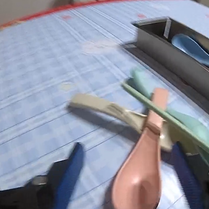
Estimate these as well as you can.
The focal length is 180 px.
[request] What distance separates the spot at pixel [15, 58] from the camera (centimeters)? No need to be exact. Format: JSON
[reply] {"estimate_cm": 27}
[request] Of the spot at pixel [204, 142] and the spot at pixel [188, 80], which lies nearer to the camera? Format: JSON
[reply] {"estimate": "spot at pixel [204, 142]"}
[request] Give me the depth of the pink spoon located at [138, 182]. Measure in centimeters. No need to be exact. Format: JSON
[reply] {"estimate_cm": 13}
[request] farther from camera: the spot at pixel [164, 63] or the spot at pixel [65, 139]? Format: JSON
[reply] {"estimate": "spot at pixel [164, 63]"}
[request] How far away does the spot at pixel [188, 82] sit from the point where this was shot (centimeters)? No need to be exact. Format: JSON
[reply] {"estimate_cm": 23}
